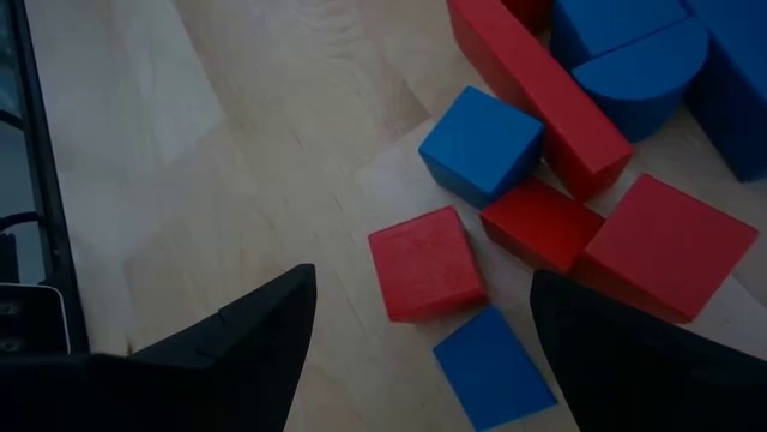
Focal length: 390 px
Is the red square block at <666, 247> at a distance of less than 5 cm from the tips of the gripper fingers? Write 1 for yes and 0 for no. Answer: 0
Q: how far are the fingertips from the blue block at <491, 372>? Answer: About 3.7 cm.
